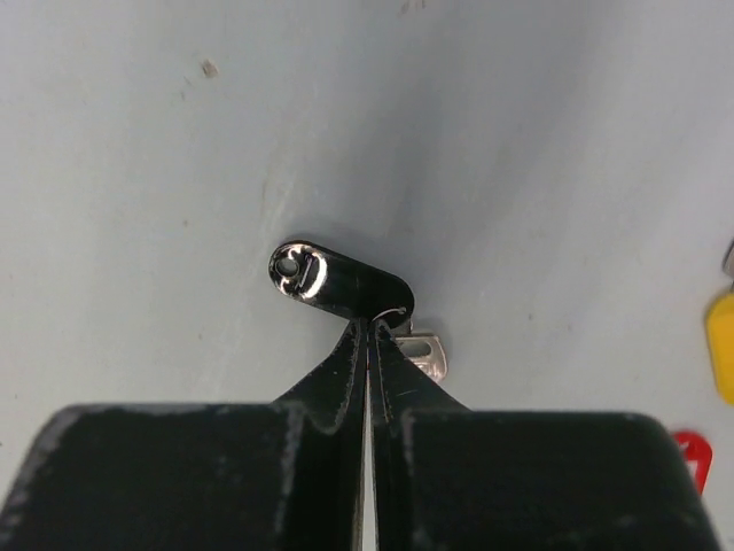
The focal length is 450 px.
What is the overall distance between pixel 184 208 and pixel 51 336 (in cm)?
7.3

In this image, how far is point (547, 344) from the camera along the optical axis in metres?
0.155

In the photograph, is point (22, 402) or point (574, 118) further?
point (22, 402)

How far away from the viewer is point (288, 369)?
0.161 metres

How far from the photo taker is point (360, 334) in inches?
4.98

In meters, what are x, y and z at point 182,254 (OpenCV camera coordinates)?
(-0.062, -0.008, 0.147)

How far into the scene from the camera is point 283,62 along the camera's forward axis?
0.126 meters

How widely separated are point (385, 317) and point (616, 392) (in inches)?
3.51

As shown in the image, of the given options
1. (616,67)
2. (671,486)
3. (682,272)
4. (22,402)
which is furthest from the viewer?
(22,402)

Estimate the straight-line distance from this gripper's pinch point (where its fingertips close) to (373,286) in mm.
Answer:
15

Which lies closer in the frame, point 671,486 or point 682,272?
point 671,486

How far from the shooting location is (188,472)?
0.032 metres

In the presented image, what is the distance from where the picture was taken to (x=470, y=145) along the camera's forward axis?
13.2 centimetres

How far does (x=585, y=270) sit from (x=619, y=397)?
0.053m

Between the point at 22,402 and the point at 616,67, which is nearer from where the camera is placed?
the point at 616,67

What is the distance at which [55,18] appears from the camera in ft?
0.405

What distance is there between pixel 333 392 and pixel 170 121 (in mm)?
98

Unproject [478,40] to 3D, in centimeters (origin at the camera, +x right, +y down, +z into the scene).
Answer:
(2.9, -6.5, 12.2)

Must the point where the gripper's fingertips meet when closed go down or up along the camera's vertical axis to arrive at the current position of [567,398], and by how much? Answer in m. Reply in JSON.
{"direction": "down", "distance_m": 0.027}

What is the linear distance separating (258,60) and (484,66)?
6.3 cm

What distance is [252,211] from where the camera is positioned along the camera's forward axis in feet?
0.463

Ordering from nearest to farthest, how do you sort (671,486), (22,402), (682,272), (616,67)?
(671,486), (616,67), (682,272), (22,402)

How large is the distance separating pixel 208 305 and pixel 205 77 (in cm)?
7.2

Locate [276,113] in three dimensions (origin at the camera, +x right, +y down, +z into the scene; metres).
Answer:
(-0.028, -0.048, 0.131)

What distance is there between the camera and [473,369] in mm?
159

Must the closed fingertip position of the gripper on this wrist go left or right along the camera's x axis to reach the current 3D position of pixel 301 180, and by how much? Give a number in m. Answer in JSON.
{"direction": "left", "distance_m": 0.021}

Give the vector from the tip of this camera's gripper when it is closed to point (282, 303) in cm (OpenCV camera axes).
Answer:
(-2.9, -0.8, 0.3)
